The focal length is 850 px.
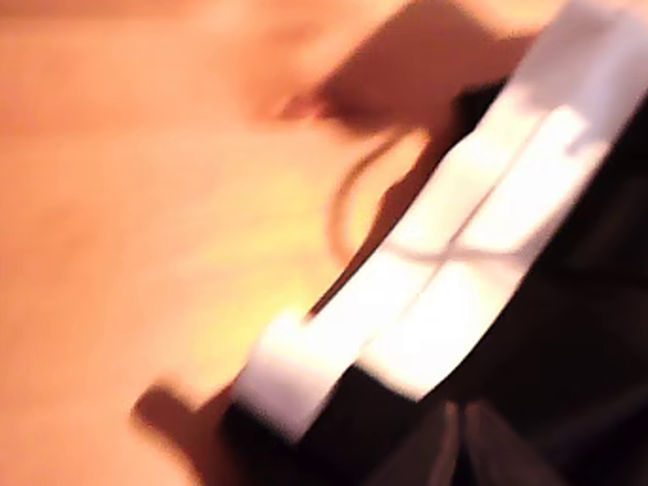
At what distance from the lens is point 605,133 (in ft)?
1.025

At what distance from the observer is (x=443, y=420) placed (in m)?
0.120

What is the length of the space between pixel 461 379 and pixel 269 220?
0.093 metres

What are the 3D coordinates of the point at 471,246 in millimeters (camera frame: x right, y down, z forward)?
(53, 1, 303)

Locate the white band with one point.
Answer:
(460, 222)

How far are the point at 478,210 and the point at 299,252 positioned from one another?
0.069 meters

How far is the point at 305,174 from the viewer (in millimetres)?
337

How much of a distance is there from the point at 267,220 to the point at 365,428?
0.355 ft

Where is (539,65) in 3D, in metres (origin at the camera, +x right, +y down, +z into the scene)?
(0.085, -0.071, 0.330)

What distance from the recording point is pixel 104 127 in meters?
0.323

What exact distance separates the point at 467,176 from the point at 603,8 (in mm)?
90

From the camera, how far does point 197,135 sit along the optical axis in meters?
0.332

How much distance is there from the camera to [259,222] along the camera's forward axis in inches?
12.74

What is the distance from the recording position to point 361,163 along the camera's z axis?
347mm

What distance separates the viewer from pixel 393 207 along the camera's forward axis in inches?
13.50
